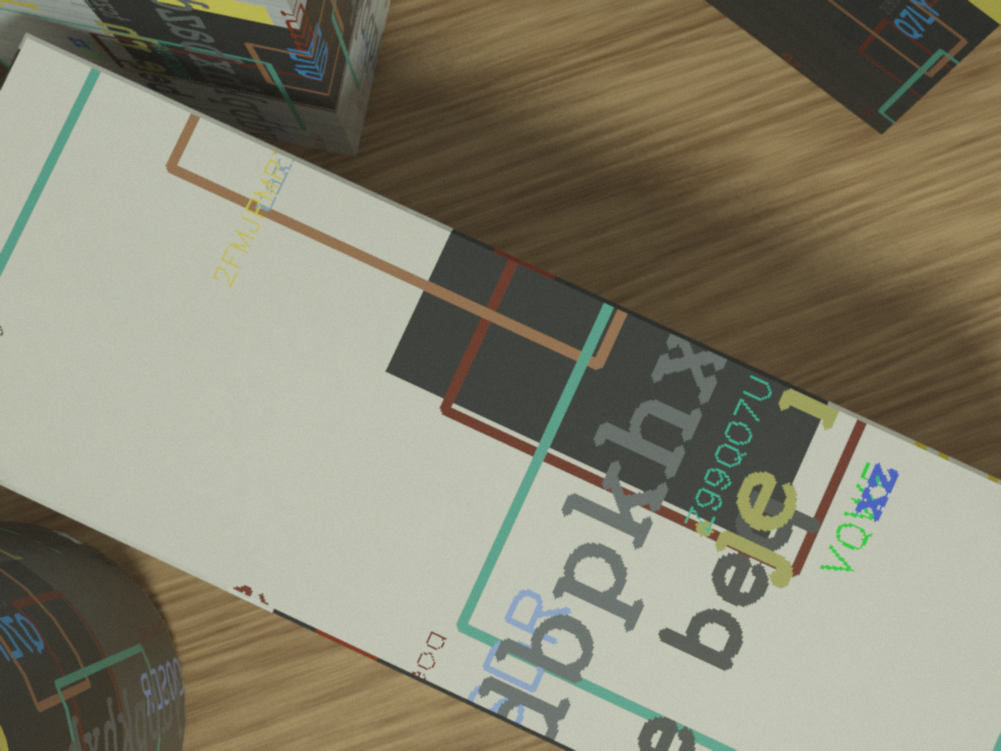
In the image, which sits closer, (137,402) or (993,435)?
(137,402)

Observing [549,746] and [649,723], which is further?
[549,746]

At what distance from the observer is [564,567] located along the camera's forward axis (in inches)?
8.76

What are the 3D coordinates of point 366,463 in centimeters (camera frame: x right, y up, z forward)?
(-2.0, -1.3, 22.4)

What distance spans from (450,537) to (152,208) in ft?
0.221

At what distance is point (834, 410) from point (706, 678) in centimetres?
4.4

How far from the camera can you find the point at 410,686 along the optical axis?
0.288 m

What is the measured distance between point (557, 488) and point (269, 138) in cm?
11.0

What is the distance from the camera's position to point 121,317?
225 millimetres

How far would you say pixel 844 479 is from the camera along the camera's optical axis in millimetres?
223

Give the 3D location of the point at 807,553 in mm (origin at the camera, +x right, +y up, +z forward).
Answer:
(46, -27, 223)

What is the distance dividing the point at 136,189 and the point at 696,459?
0.094 m

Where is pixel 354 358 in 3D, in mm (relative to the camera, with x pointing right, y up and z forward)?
(-22, 3, 225)

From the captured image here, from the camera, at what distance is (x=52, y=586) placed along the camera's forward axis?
240mm

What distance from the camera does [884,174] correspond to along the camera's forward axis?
0.295 metres

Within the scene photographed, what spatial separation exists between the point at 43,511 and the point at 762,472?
5.72 inches

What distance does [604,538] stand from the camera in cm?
22.3

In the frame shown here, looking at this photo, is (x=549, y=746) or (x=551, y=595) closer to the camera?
(x=551, y=595)

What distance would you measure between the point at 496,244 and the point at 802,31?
0.070 metres

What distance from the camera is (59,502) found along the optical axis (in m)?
0.223

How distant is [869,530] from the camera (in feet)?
0.731
